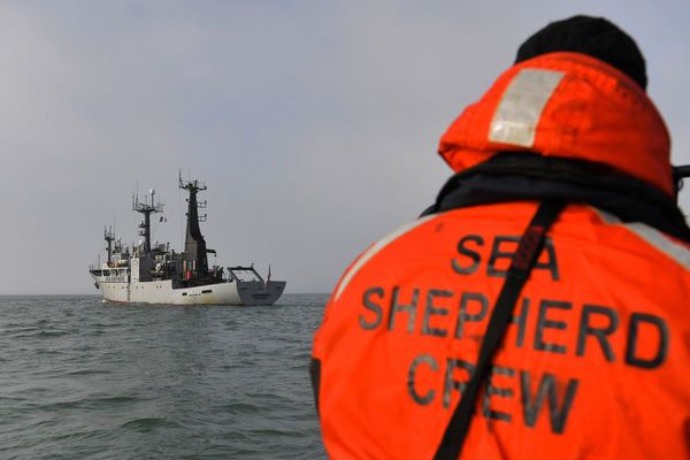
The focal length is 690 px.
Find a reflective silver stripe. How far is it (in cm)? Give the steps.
Position in the image: (377, 250)
Opposite edges: (334, 296), (437, 215)
Apparent span = √((437 − 334)² + (296 − 215)²) = 131 px
Physical span ≈ 19.9 cm
Distance from the camera = focal length × physical span / apparent span = 690 × 19.9 / 131 = 104.8 cm
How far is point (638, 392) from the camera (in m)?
1.01
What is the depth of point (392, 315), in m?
1.04
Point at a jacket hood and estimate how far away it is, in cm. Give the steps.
Position in the image: (565, 119)
Opposite edges: (464, 112), (666, 128)
Apparent span = √((666 − 464)² + (128 − 112)²) = 203 px
Physical span ≈ 30.1 cm
Distance from the camera = focal length × physical span / apparent span = 690 × 30.1 / 203 = 102.3 cm
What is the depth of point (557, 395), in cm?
102.0
